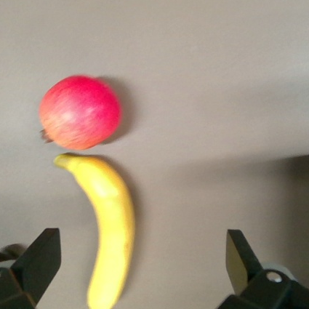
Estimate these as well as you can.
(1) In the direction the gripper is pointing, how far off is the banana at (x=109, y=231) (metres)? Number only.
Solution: 0.136
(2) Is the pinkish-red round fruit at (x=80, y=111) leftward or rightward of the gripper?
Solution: left
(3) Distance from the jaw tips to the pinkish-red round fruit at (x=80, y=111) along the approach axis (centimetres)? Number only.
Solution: 10.4
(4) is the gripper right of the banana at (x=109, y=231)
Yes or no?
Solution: Yes.
